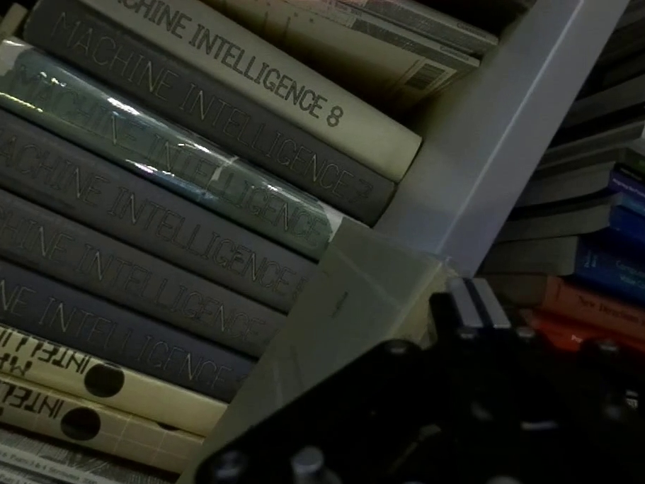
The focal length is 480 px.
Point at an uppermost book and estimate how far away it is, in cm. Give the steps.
Pixel: (183, 27)
Opposite edges: (239, 91), (267, 42)
Size in pixels = √((267 − 239)² + (91 − 42)²) = 56 px
Physical size ≈ 4.0 cm
Distance = focal length × physical size / size in pixels = 480 × 4.0 / 56 = 34.3 cm
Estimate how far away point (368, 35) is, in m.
0.340
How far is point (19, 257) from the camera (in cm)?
30.4
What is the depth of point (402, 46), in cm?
34.6
